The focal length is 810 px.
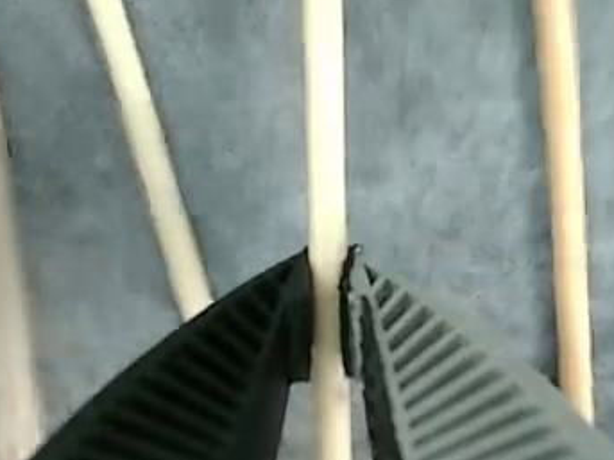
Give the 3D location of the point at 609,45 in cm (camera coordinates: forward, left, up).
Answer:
(13.6, -5.3, 3.2)

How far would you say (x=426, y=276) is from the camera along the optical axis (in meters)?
0.153

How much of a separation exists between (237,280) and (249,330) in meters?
0.046

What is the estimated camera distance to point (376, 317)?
0.371 feet

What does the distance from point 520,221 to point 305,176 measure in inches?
1.60

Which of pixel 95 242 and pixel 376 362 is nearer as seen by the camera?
pixel 376 362

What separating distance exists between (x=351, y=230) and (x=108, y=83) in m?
0.053

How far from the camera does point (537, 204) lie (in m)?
0.146

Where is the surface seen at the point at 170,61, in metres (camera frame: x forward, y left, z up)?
(0.147, 0.025, 0.031)

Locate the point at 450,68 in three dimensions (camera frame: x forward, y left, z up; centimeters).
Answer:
(14.1, -2.6, 2.9)

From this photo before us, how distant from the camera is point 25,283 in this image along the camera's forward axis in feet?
0.542

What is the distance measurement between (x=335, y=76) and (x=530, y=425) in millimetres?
68

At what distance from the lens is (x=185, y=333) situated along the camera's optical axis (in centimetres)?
11.1

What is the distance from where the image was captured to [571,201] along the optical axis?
143mm

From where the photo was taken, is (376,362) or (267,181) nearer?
(376,362)

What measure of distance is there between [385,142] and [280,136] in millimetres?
20

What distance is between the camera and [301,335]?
0.416ft

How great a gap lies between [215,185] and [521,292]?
61 millimetres

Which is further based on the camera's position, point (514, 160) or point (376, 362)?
point (514, 160)

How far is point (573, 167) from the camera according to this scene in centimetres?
14.1

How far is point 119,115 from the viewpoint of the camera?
0.495 feet
